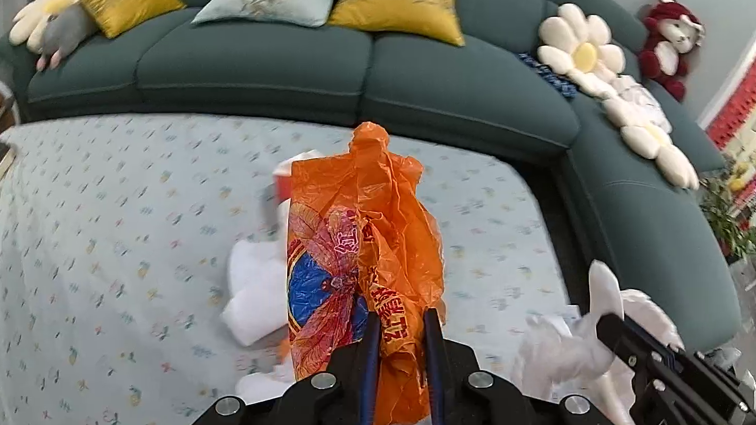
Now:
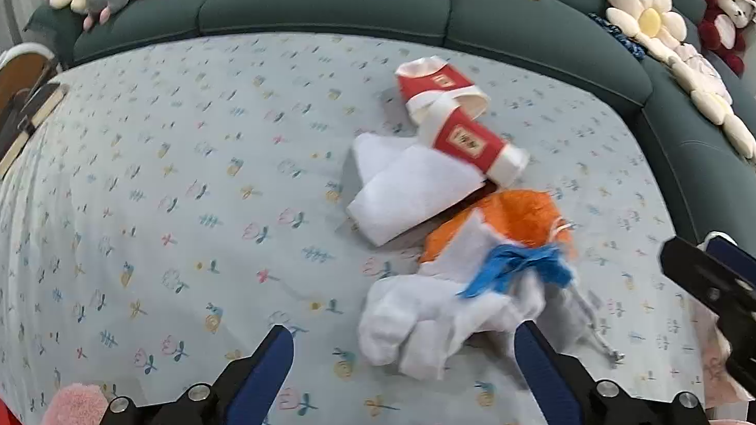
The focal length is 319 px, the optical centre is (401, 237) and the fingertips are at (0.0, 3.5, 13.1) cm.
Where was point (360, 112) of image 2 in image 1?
[244, 213]
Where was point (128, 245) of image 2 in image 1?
[71, 332]
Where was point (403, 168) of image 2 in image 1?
[259, 283]
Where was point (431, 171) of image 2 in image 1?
[280, 286]
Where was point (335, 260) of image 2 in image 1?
[216, 356]
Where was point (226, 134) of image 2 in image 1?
[137, 235]
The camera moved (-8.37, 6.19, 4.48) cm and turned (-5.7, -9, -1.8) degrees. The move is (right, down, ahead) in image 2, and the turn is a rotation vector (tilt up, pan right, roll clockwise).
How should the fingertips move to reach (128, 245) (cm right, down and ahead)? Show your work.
Match in image 1: (71, 332)
Lens distortion: too large to triangulate
Estimated depth ≈ 20.2 cm
Right of the camera ≈ -23.9 cm
Down from the camera ≈ 0.7 cm
From the fingertips = (right, down, depth) − fingertips = (-23.9, 0.7, 20.2) − (0.0, 3.5, 13.1) = (-23.9, -2.8, 7.1) cm
Would the fingertips close on that exact spot? no
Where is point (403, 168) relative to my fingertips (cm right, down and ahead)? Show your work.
Match in image 1: (259, 283)
Lens distortion: too large to triangulate
Estimated depth ≈ 23.5 cm
Right of the camera = (x − centre x) × depth / focal length = (403 − 401) × 23.5 / 319 = 0.1 cm
Down from the camera = (y − centre y) × depth / focal length = (168 − 237) × 23.5 / 319 = -5.1 cm
From the fingertips = (right, down, depth) − fingertips = (0.1, -5.1, 23.5) − (0.0, 3.5, 13.1) = (0.1, -8.6, 10.4) cm
Would the fingertips close on that exact spot? no
